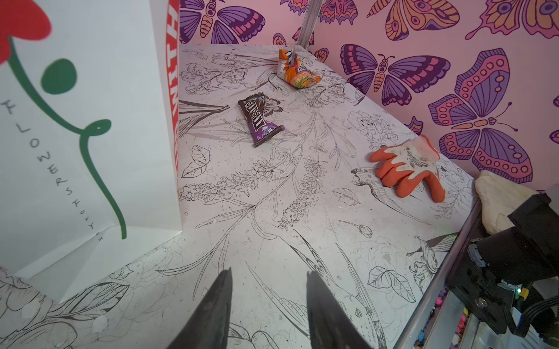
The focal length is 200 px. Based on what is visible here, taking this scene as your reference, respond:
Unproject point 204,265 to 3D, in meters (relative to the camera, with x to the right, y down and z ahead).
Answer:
(-0.073, 0.100, 0.219)

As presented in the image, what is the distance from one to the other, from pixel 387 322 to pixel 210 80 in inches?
20.42

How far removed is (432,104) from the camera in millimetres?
548

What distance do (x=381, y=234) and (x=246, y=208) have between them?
0.707 feet

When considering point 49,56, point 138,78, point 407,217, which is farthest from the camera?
point 407,217

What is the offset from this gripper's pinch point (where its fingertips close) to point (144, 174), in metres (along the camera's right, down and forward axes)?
(-0.097, -0.048, 0.056)

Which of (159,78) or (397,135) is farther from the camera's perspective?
(397,135)

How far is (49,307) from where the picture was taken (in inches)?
6.69

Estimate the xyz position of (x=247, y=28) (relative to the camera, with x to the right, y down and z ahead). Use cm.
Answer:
(-7.2, -43.3, 63.7)

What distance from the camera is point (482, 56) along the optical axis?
0.449 meters

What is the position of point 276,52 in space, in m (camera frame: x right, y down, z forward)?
(0.022, -0.386, 0.680)

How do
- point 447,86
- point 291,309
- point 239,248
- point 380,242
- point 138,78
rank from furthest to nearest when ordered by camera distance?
point 447,86 → point 380,242 → point 239,248 → point 291,309 → point 138,78

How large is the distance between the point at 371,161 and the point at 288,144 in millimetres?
185

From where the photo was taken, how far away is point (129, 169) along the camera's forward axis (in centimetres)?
14.3

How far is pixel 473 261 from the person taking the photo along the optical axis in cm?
30.5

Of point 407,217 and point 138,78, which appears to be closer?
point 138,78

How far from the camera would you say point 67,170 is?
4.61 inches

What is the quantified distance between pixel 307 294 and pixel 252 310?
5.43 inches

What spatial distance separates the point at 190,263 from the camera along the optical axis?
217 millimetres

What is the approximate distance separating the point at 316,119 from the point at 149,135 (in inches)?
15.73

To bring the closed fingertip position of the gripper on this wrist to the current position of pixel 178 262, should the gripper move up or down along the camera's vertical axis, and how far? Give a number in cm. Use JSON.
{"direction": "down", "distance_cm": 4.4}

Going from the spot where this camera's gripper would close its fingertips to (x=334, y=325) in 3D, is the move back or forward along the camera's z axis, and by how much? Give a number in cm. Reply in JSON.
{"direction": "back", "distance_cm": 3.2}

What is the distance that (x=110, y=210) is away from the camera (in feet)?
0.519

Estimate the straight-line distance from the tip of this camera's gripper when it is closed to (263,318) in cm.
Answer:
14.2

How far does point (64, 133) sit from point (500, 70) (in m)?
0.729

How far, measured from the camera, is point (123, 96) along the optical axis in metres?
0.110

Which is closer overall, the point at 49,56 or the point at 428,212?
the point at 49,56
